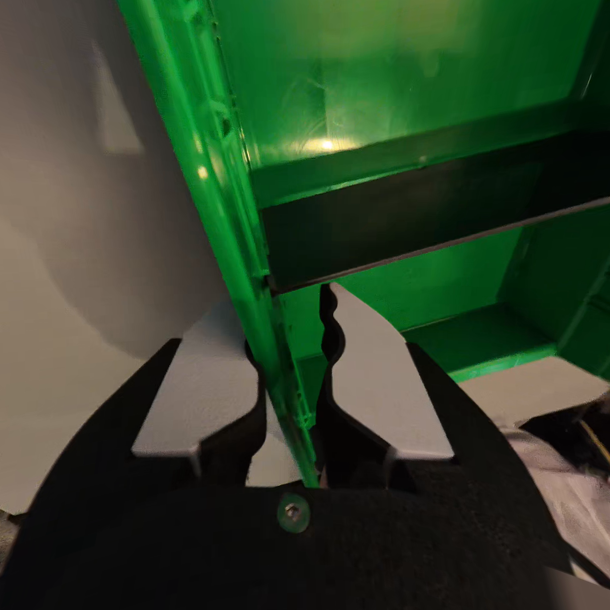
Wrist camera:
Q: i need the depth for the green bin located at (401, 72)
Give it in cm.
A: Approximately 13.8 centimetres.
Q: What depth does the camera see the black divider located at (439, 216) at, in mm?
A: I'd estimate 121 millimetres.
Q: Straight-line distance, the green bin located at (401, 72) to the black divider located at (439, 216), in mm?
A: roughly 75 millimetres
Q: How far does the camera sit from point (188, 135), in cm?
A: About 5.7 centimetres from the camera.
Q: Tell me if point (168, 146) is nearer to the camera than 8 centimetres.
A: No.
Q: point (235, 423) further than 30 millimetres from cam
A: Yes.
